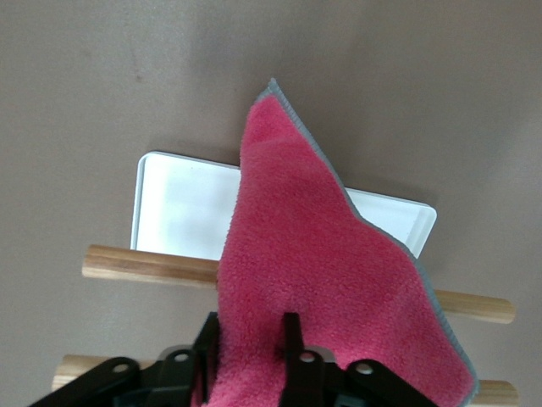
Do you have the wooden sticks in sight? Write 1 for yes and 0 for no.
1
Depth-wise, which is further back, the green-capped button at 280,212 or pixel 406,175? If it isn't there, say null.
null
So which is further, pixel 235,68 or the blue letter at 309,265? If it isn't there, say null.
null
